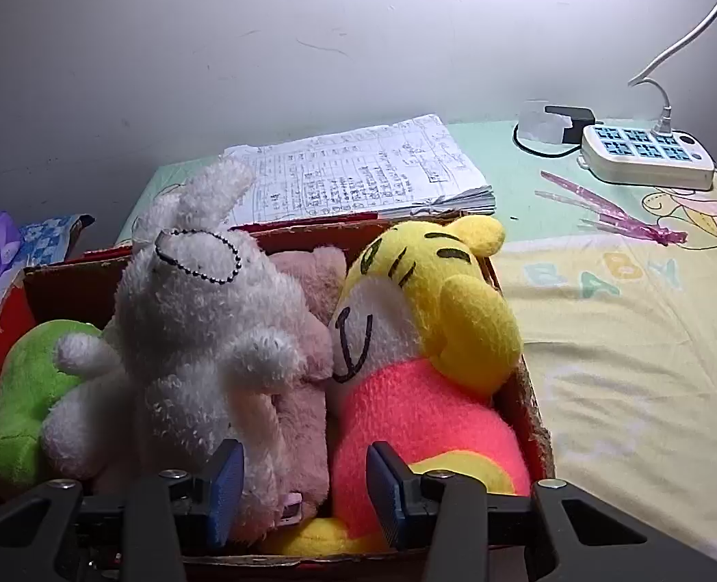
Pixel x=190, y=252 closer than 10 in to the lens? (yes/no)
yes
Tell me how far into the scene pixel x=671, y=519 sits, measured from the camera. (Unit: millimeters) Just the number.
252
